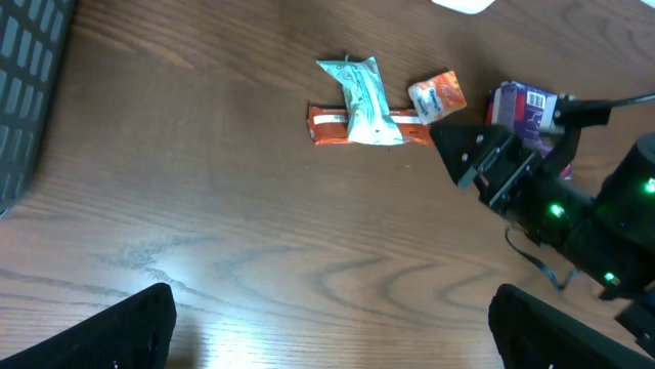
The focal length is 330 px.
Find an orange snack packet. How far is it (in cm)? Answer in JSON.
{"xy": [325, 119], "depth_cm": 40.1}
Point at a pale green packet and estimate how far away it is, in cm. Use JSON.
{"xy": [374, 129], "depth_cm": 37.8}
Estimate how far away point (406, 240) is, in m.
0.461
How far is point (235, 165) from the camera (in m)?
0.387
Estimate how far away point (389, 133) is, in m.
0.392
